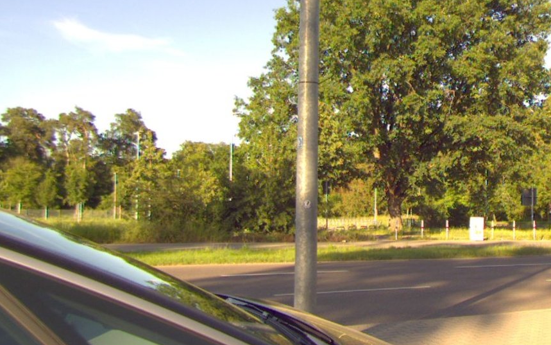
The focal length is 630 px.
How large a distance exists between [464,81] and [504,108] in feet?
24.5

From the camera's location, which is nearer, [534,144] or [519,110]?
[519,110]

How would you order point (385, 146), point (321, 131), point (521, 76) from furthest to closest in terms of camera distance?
1. point (385, 146)
2. point (521, 76)
3. point (321, 131)

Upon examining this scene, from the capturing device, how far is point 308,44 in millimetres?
5478

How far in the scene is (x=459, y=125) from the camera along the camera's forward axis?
37373 mm

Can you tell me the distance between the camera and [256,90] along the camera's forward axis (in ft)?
150

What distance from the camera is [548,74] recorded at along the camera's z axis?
130ft

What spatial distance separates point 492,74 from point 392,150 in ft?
36.0

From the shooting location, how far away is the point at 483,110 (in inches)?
1493

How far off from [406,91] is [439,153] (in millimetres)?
9161

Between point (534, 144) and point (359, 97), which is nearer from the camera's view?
point (359, 97)

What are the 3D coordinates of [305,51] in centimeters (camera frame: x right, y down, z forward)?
(26, -98, 546)

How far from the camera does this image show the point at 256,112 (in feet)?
131

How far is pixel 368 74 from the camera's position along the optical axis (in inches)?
1432

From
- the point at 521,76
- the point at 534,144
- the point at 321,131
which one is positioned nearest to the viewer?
the point at 321,131

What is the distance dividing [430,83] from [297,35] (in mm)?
36859

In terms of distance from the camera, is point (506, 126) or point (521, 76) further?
point (506, 126)

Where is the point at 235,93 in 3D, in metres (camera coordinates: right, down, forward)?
(-2.60, -5.27, 45.47)

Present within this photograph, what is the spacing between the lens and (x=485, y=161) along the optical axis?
4705 cm

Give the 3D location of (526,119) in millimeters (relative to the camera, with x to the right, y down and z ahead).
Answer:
(15409, -3235, 36972)

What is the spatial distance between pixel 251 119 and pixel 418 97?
40.4 feet

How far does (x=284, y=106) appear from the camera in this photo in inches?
1624

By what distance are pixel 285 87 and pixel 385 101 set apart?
7.61 metres
